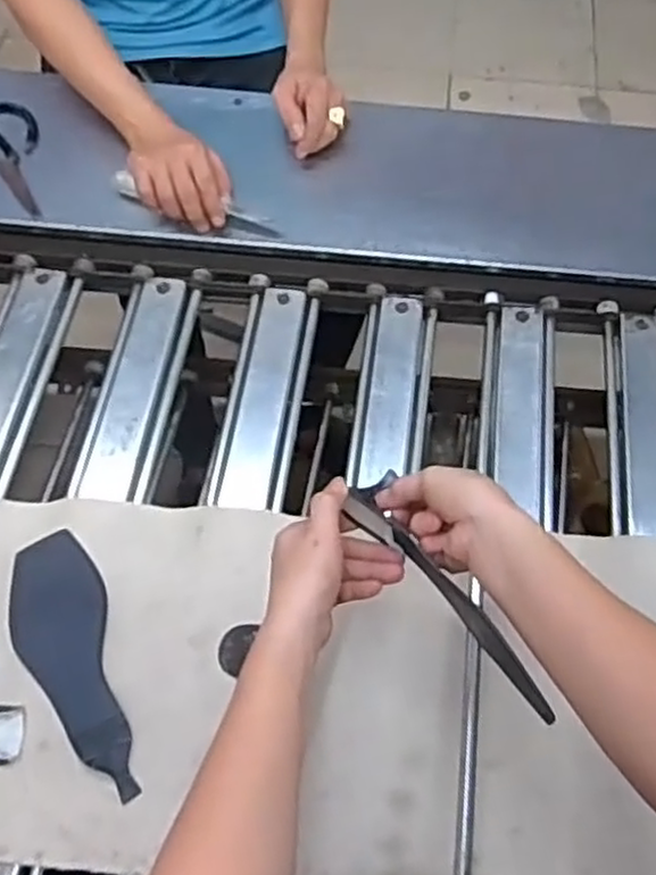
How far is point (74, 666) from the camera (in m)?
0.683
